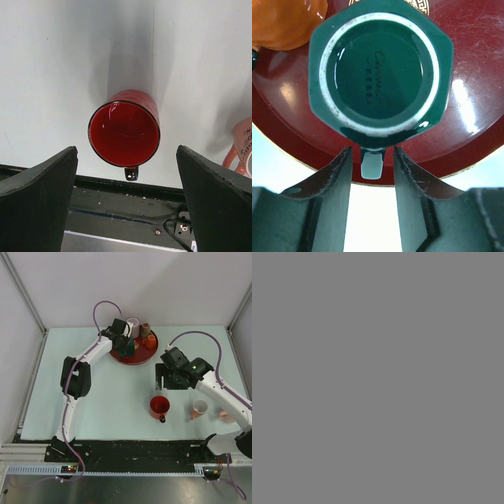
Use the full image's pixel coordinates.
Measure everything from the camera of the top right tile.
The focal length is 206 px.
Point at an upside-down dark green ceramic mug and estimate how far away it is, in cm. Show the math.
Position in the image: (381, 79)
Endpoints: (324, 21), (427, 129)
Size in pixels = √((427 − 324)² + (129 − 21)²) = 149 px
Physical size ≈ 7.3 cm
Depth = focal length × physical size / size in pixels = 206 × 7.3 / 149 = 10.1 cm
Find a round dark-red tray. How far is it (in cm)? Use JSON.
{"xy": [492, 105], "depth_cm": 18.5}
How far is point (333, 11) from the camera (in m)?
0.175
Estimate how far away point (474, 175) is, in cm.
20.4
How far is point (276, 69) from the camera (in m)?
0.188
